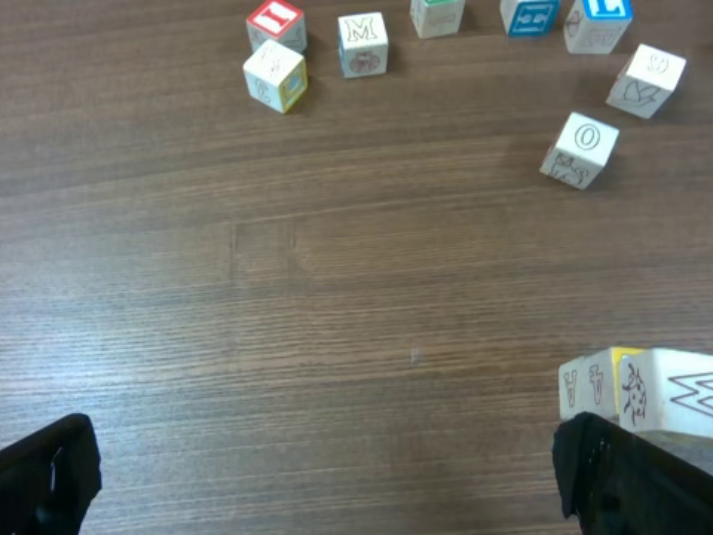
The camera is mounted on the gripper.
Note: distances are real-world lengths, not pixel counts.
A straight line from the spot at (603, 347) to the spot at (11, 492) would be 283 mm long.
Between the spot at (407, 352) and the spot at (464, 119), the distance is 168 mm.
Of the spot at (11, 492) and the spot at (265, 280), the camera is closer to the spot at (11, 492).
The estimated depth of the spot at (330, 364) from the camera is 272 mm.
In the real scene, the spot at (265, 280) and the spot at (190, 347) are separated by 58 mm, point to point.
The range from the camera to the spot at (464, 119) is 336 mm.
From the lens, the spot at (407, 352) is about 275 mm away.
